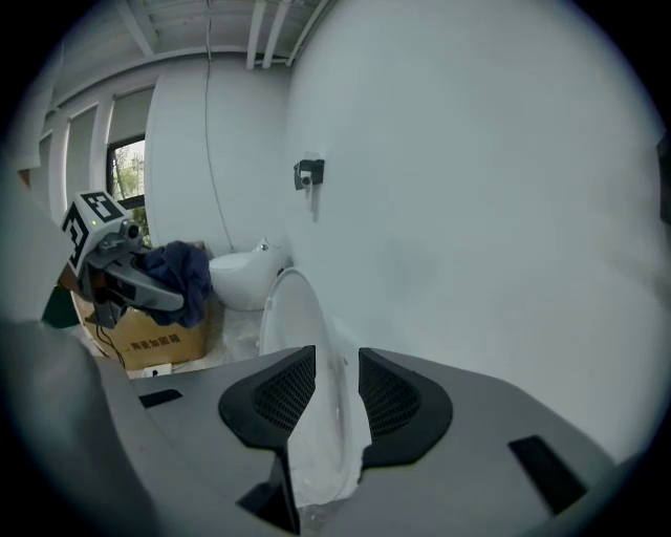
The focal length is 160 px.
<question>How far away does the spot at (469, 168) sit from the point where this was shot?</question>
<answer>0.189 meters.</answer>
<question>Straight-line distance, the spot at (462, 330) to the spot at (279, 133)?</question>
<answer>2.028 meters.</answer>
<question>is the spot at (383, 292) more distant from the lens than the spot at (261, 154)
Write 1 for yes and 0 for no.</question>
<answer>0</answer>
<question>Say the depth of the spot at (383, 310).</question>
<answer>0.432 meters.</answer>
